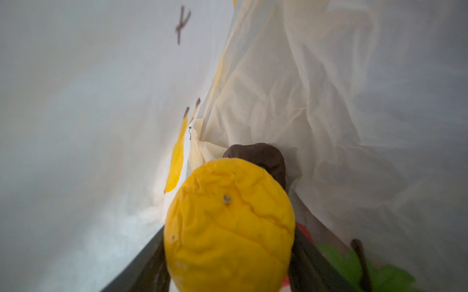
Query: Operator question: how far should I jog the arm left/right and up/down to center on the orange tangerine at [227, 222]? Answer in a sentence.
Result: You point straight at the orange tangerine at [227, 222] after moving 0.2 cm left and 2.7 cm up.
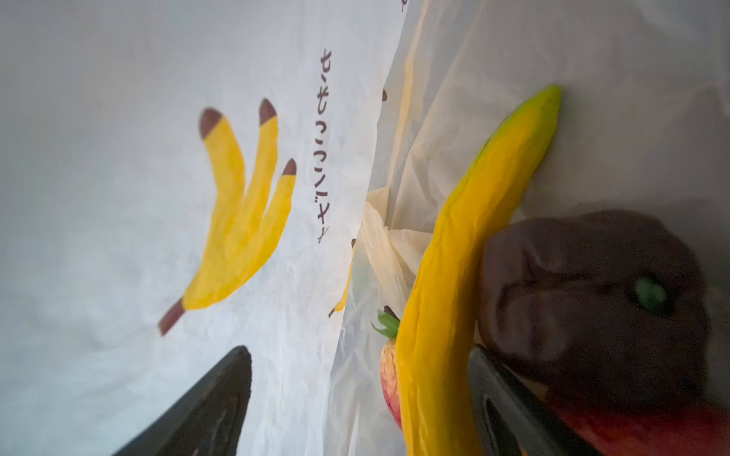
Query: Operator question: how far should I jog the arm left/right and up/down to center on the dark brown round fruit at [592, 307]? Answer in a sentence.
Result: You point straight at the dark brown round fruit at [592, 307] after moving 6.2 cm right and 3.8 cm up.
